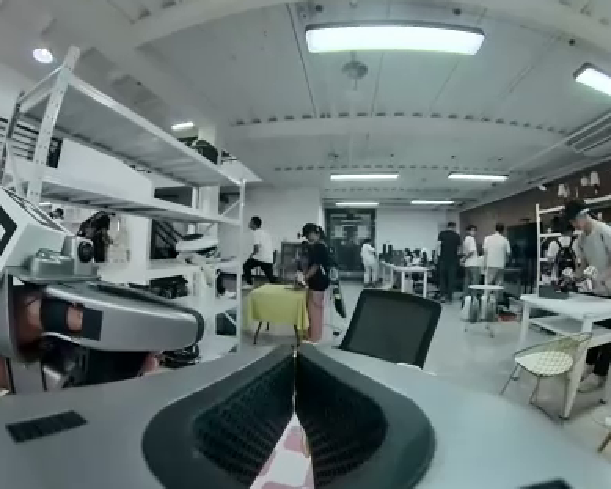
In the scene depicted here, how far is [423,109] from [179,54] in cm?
279.4

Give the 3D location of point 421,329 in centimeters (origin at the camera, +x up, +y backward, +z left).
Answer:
(-36.8, -95.0, -50.0)

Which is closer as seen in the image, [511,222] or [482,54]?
[482,54]

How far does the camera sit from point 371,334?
1156mm

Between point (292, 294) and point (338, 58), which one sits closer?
point (338, 58)

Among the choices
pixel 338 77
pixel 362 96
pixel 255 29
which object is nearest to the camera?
pixel 255 29

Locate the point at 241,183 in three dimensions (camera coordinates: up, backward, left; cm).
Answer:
(64.2, -238.6, 67.6)

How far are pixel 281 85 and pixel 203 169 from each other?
1.292 m

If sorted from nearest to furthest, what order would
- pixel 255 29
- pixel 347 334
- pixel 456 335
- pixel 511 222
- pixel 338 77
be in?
pixel 347 334, pixel 255 29, pixel 338 77, pixel 456 335, pixel 511 222

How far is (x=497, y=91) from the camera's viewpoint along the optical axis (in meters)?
1.947

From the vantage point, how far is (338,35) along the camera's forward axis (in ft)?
3.921

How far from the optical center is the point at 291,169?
15.926 ft

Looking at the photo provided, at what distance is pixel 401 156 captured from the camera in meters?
4.117

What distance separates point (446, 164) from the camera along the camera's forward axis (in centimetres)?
432.9

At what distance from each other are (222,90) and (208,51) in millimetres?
621

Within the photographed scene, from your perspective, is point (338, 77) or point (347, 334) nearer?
point (347, 334)

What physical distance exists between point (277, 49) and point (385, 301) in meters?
2.178

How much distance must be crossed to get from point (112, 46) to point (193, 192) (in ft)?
5.645

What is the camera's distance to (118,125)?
1.010m

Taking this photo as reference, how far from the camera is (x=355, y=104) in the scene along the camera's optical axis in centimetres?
257.5

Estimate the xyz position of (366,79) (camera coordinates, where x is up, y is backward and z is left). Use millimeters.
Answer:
(1684, -2092, -646)

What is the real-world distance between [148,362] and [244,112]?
3243 mm

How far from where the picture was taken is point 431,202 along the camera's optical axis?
524.6cm
